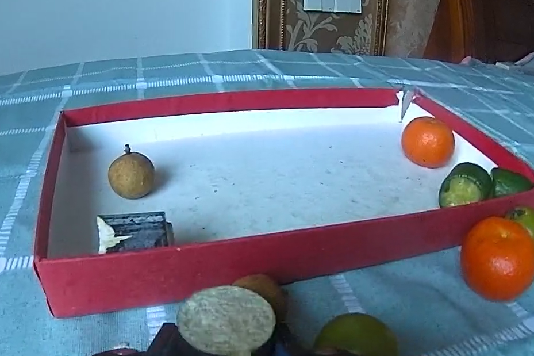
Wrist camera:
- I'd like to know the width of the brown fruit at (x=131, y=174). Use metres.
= 0.029
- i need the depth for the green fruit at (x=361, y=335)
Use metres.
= 0.140
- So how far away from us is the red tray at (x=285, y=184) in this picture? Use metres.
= 0.281
